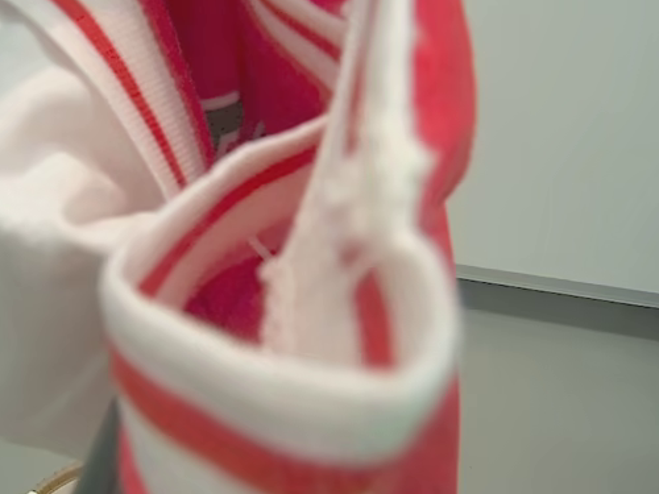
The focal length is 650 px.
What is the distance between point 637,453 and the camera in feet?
2.32

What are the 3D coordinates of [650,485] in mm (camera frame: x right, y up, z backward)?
(294, -223, -676)

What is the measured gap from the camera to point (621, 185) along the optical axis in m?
0.74

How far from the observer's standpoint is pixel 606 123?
2.333ft

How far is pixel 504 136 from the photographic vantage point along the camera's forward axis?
74.0 cm

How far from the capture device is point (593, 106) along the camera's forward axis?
2.313 feet

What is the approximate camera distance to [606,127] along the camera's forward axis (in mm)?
712

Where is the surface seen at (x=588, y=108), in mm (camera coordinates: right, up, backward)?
(253, 139, -708)

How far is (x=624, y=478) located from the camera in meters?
0.68

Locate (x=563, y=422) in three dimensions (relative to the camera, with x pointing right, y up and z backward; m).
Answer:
(0.236, -0.182, -0.735)

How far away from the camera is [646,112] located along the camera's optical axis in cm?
69.8

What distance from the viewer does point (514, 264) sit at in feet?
2.69
